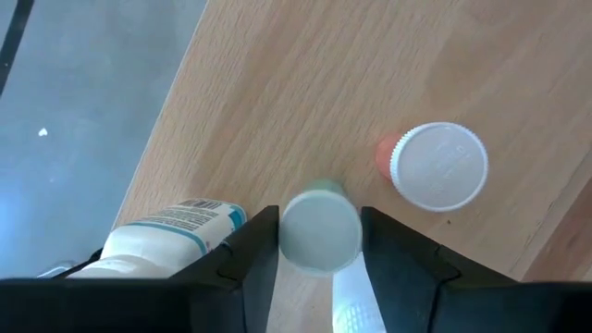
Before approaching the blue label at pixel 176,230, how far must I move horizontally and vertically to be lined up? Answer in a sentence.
Move the gripper 5.3 cm to the left and 0.1 cm down.

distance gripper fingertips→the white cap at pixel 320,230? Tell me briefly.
Roughly 1.7 cm.

